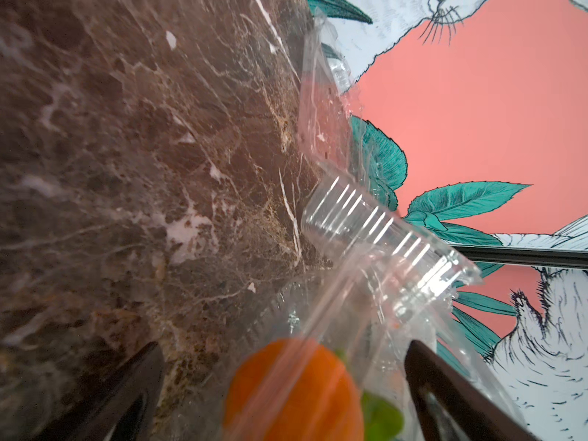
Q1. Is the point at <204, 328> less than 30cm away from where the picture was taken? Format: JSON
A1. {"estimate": true}

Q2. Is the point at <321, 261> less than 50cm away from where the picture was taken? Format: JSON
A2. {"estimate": true}

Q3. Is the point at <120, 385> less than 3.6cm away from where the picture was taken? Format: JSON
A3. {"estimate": false}

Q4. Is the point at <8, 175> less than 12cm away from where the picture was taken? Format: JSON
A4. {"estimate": true}

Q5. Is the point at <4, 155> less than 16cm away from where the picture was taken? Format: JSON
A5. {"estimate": true}

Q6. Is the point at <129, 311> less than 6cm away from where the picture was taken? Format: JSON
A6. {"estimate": false}

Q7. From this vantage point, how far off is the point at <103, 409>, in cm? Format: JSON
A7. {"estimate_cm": 6.4}

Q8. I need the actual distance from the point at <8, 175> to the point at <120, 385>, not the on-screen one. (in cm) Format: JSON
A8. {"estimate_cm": 6.5}

